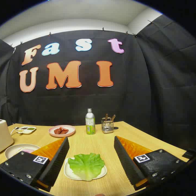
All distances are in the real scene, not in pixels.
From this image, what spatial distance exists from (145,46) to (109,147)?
122.6 centimetres

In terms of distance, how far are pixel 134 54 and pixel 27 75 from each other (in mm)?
1281

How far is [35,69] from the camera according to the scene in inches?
31.09

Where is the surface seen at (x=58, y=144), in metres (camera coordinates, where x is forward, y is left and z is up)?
(0.107, 0.058, -0.080)

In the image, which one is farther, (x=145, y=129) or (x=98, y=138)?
(x=145, y=129)

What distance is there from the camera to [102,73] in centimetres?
86.1

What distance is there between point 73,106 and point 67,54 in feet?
2.12

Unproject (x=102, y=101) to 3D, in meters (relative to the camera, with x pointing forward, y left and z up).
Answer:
(0.871, -0.050, -0.035)

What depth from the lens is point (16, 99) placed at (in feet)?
2.58

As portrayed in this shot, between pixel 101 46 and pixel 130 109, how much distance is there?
85.8 centimetres

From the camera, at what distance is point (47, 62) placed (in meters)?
0.80

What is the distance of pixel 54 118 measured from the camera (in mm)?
825

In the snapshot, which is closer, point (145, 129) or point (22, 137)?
point (22, 137)

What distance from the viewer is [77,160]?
192 mm

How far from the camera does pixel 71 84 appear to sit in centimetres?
83.4

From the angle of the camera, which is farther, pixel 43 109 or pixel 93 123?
pixel 43 109

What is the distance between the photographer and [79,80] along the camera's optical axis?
0.84 m
